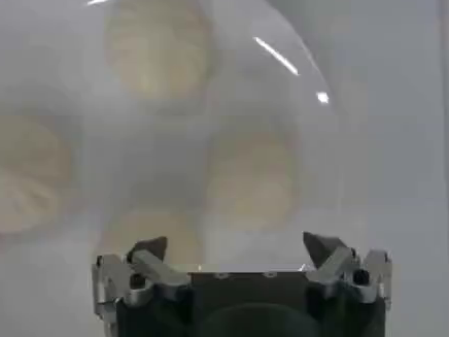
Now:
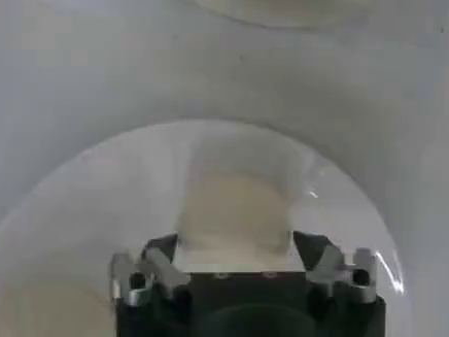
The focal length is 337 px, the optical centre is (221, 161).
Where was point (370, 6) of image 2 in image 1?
out of view
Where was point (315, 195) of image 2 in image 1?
[224, 15]
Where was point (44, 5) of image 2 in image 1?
out of view
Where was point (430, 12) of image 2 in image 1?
out of view
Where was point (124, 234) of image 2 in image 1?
[58, 72]
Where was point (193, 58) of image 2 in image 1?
out of view
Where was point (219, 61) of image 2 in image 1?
out of view
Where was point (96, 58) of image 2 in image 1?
out of view
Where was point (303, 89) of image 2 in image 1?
out of view
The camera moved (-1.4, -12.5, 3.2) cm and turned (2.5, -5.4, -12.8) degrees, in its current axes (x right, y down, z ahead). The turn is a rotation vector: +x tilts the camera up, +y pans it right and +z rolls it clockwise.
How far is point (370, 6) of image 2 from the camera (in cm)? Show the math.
In image 1: out of view, so can't triangulate
Depth by eye ≈ 27.5 cm
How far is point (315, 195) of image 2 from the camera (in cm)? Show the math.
In image 1: (224, 15)
Lens distortion: small
With the camera's turn undone = (224, 15) rotated by (-2.5, 5.4, 12.8) degrees = (286, 38)
Shift in y = 38 - 195 = -157 px
Pixels from centre = 38 - 161 = -123 px
Depth = (focal length × move down - pixels from centre × move ahead) / shift = (337 × (-12.5) - (-123) × 3.2) / (-157) = (-4212.5 - (-393.6)) / (-157) = -3818.9 / (-157) = 24.3 cm
